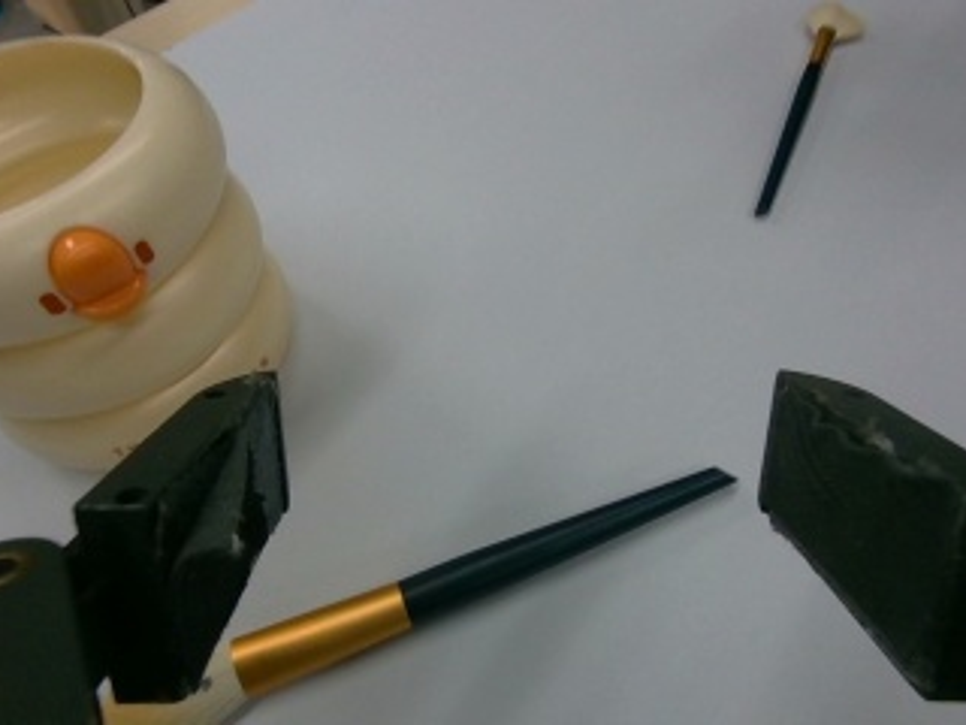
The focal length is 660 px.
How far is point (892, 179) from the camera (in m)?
0.271
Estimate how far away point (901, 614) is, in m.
0.072
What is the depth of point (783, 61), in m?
0.326
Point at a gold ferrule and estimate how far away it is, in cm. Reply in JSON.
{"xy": [306, 641], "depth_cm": 16.9}
